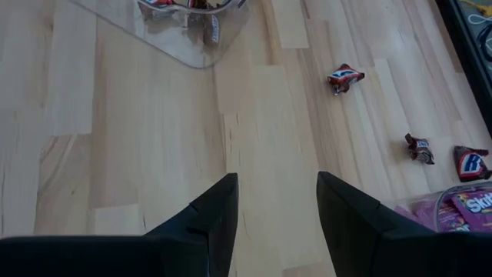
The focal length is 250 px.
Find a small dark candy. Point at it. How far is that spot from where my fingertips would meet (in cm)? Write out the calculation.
Where the fingertips would meet: at (272, 183), depth: about 10.9 cm
Small dark candy: at (473, 171), depth: about 31.4 cm
Ahead = object depth - fingertip depth = 31.4 - 10.9 = 20.5 cm
Right of the fingertips: about 27.6 cm
Down from the fingertips: about 2.1 cm
Distance = sqrt(ahead^2 + right^2 + down^2) = sqrt(20.5^2 + 27.6^2 + 2.1^2) = 34.4 cm
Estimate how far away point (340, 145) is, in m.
0.312
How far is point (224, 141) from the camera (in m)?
0.287
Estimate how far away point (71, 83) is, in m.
0.276
